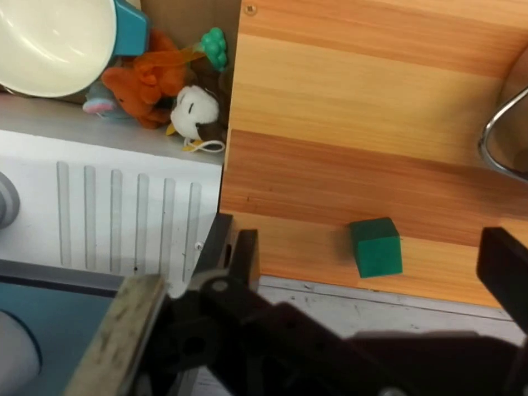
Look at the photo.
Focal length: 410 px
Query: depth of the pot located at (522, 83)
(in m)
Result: 0.232 m
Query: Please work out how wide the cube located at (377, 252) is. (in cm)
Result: 3.3 cm
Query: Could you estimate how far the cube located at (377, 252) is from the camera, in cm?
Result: 28.2 cm
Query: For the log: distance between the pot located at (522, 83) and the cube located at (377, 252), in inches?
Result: 5.4 in
